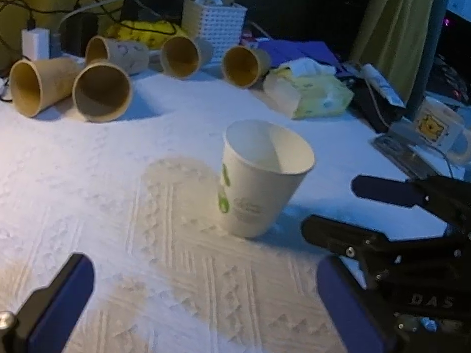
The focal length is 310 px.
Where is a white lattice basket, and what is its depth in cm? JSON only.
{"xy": [220, 24], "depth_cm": 51.7}
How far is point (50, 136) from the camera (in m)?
0.315
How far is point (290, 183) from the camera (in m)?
0.211
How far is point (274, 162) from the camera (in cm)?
25.9
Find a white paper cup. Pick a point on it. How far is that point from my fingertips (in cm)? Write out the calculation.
Where the fingertips would meet: at (202, 257), depth ≈ 13.1 cm
White paper cup: at (256, 166), depth ≈ 19.9 cm
Forward = object depth - fingertip depth = 19.9 - 13.1 = 6.8 cm
Right of the fingertips ≈ 3.5 cm
Down from the fingertips ≈ -4.2 cm
Straight-line distance = sqrt(forward^2 + right^2 + down^2) = sqrt(6.8^2 + 3.5^2 + (-4.2)^2) = 8.7 cm
